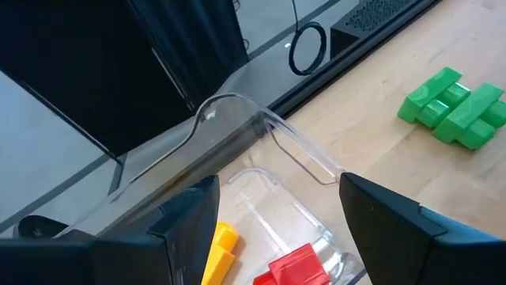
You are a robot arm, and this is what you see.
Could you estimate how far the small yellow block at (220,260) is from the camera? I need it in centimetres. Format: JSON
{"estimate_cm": 22}
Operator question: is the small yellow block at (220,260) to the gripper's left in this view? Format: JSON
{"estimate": true}
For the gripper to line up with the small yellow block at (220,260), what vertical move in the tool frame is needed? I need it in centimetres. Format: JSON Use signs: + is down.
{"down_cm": 12}
